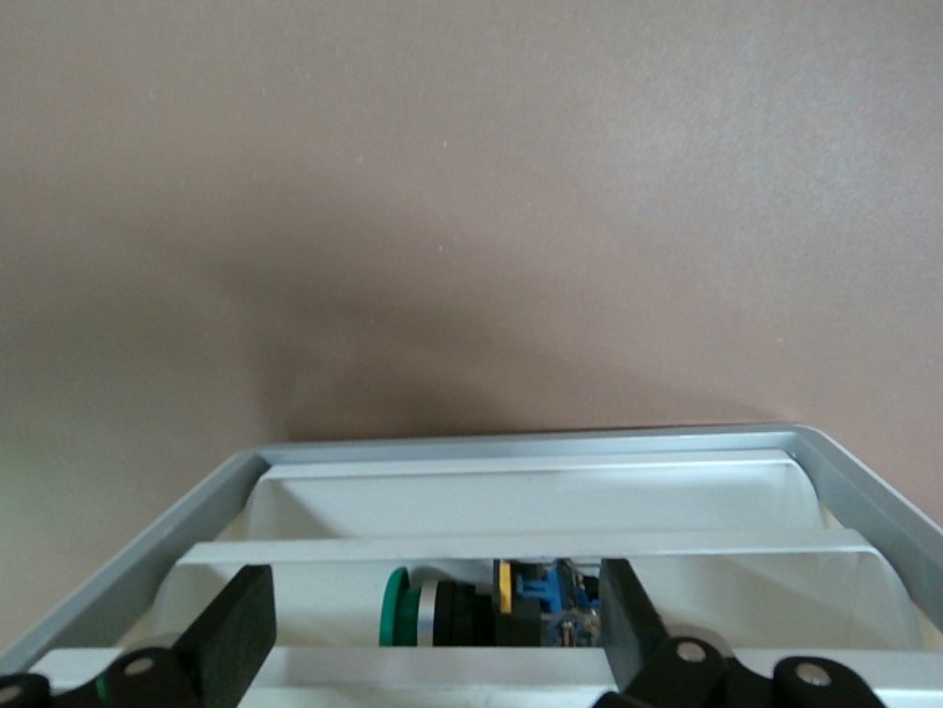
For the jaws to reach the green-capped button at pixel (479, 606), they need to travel 11 mm right, 20 mm down and 20 mm forward.
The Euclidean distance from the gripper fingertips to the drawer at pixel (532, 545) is 46 mm.
